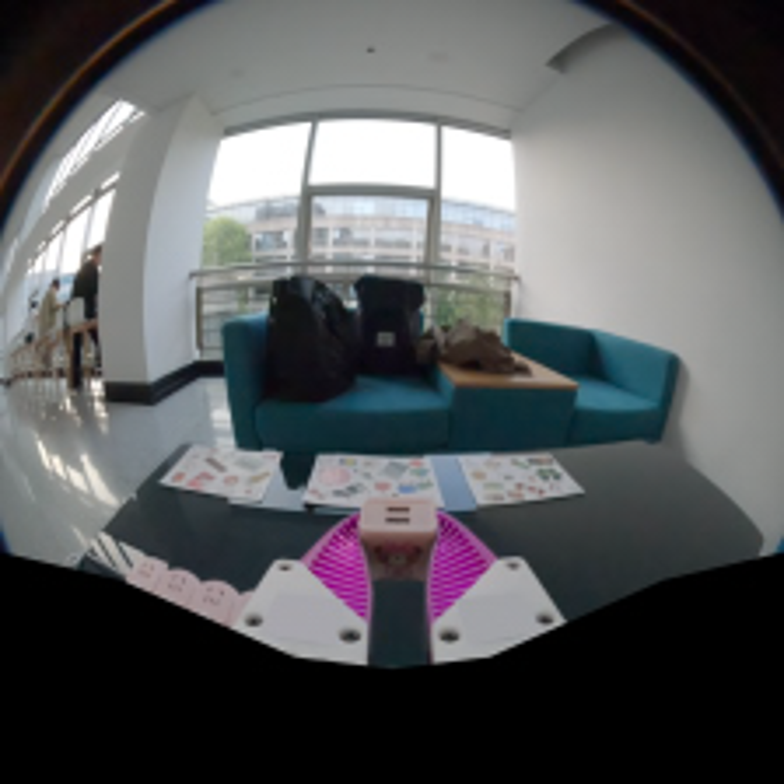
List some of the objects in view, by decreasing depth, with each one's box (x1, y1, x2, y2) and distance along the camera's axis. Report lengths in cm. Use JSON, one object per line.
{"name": "black backpack", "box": [354, 276, 424, 374], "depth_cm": 125.2}
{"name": "teal sofa", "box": [224, 315, 676, 455], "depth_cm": 120.3}
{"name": "brown bag", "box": [416, 318, 528, 374], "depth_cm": 97.7}
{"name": "black backpack", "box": [266, 276, 357, 402], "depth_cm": 85.7}
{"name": "white sticker sheet", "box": [458, 455, 584, 508], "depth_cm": 51.7}
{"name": "white sticker sheet", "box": [304, 455, 444, 508], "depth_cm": 49.3}
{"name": "white sticker sheet", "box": [161, 444, 280, 500], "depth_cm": 47.7}

